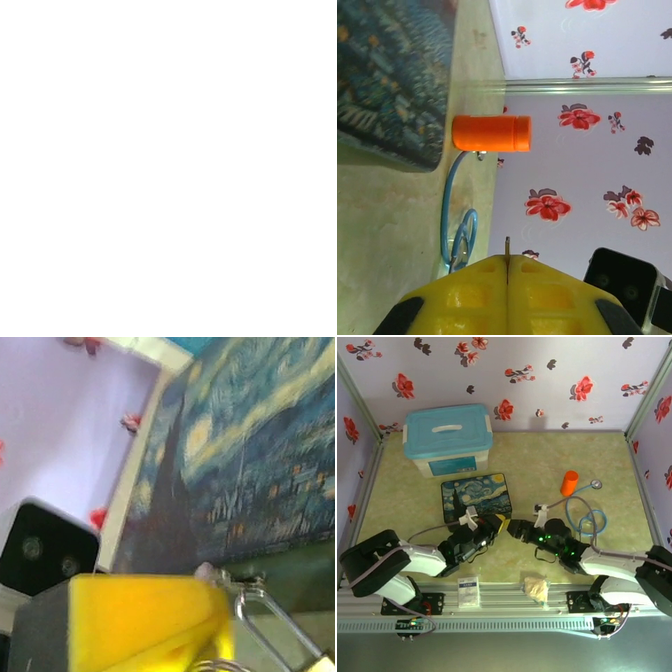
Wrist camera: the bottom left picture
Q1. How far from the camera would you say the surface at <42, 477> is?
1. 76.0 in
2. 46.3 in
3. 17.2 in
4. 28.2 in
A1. 4.

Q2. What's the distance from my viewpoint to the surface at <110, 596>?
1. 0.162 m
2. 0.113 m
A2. 2.

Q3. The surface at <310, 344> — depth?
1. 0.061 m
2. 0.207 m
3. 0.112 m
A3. 2.

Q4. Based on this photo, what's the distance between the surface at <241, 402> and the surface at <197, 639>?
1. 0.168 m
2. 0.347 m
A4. 1.

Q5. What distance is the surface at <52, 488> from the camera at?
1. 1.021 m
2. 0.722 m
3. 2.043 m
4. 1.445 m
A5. 2.

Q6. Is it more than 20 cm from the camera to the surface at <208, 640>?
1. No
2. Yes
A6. 1.

